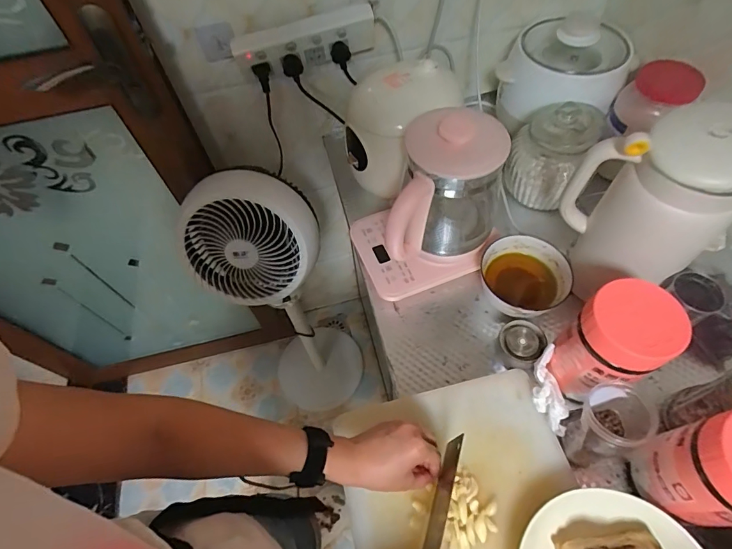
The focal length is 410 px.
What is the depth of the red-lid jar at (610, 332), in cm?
48.2
